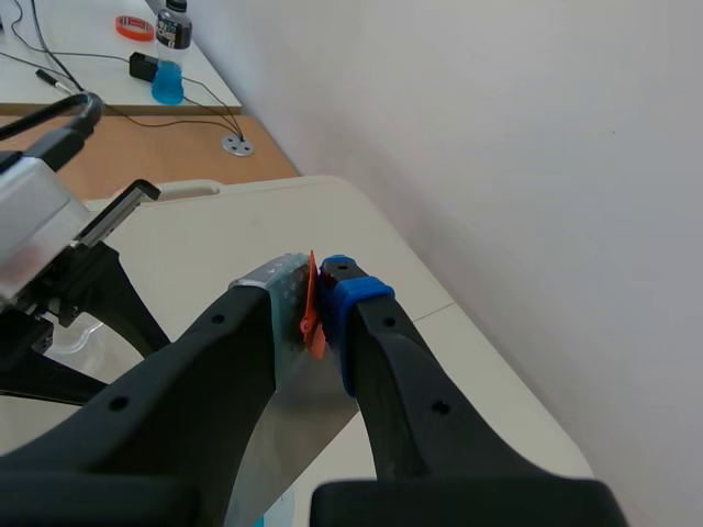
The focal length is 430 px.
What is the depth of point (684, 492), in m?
0.540
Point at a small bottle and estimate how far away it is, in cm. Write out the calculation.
Pixel: (174, 26)
Opposite edges: (157, 50), (186, 52)
Apparent size = √((186 − 157)² + (52 − 50)²) = 29 px
Actual size ≈ 6.1 cm
Distance from the camera = focal length × actual size / apparent size = 430 × 6.1 / 29 = 90.4 cm
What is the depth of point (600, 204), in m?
0.544
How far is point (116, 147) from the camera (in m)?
0.829
